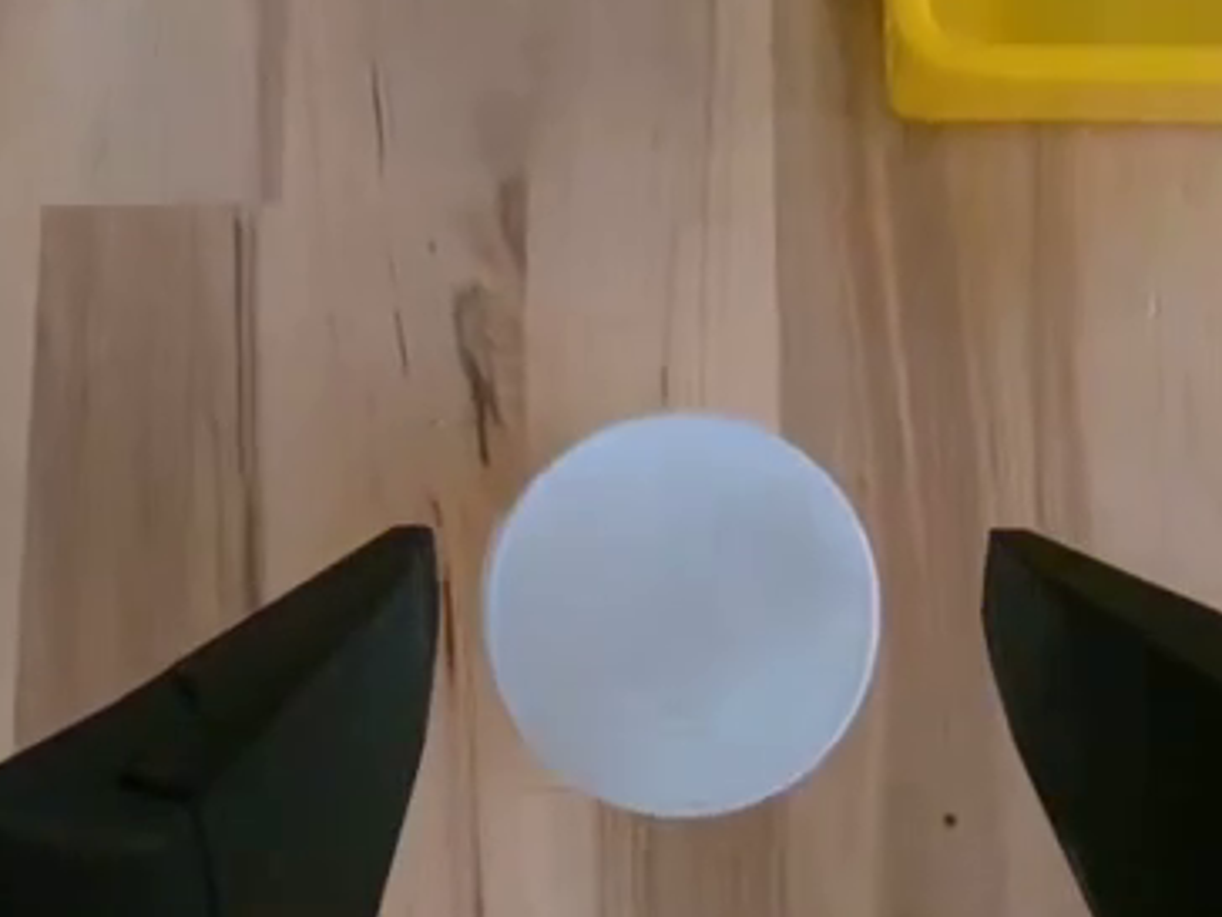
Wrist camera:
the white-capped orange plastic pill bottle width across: 0.043 meters
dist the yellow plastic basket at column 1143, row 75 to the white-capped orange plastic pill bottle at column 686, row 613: 0.090 meters
